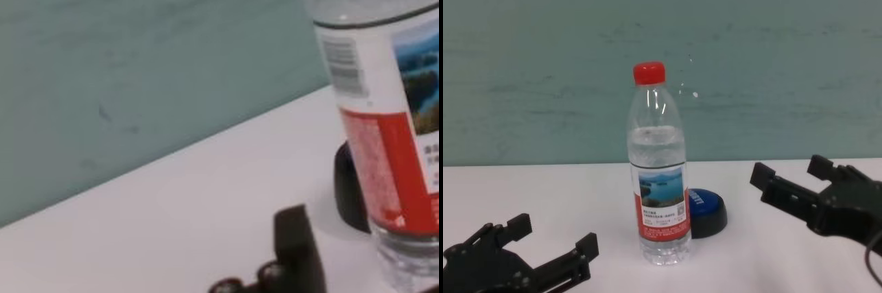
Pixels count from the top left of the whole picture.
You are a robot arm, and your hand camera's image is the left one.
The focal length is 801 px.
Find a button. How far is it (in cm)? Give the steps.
Position in the image: (344, 180)
Edges: (336, 151), (356, 229)
Span in the image = √((356 − 336)² + (229 − 151)²) = 81 px
Real span ≈ 4.1 cm
Distance from the camera = focal length × real span ÷ span in the image = 801 × 4.1 ÷ 81 = 40.5 cm
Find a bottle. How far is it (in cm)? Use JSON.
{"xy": [404, 54], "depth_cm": 29.3}
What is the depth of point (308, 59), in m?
0.63
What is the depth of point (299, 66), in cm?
62.6
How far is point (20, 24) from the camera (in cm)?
52.8
